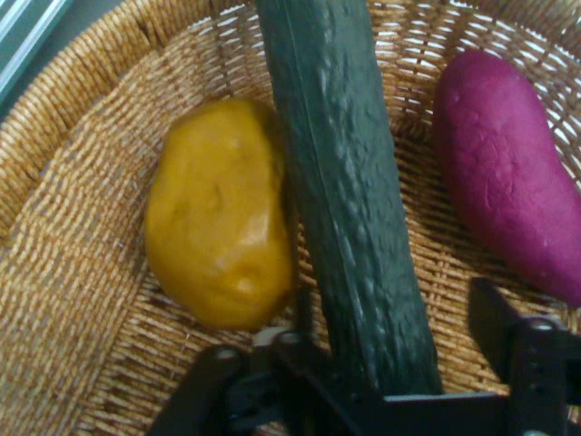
Depth reading at the dark green cucumber at (350, 199)? Roughly is fine. Don't guess: give 'can't see it' if it isn't shown.
=> 176 mm
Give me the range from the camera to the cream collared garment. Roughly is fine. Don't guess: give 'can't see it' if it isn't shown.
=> can't see it
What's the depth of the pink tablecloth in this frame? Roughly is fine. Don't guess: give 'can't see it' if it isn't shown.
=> can't see it
Is a purple sweet potato visible? Reply YES or NO.
=> YES
Find the depth of the yellow potato. Roughly is fine. Don't guess: give 'can't see it' if it isn't shown.
=> 194 mm
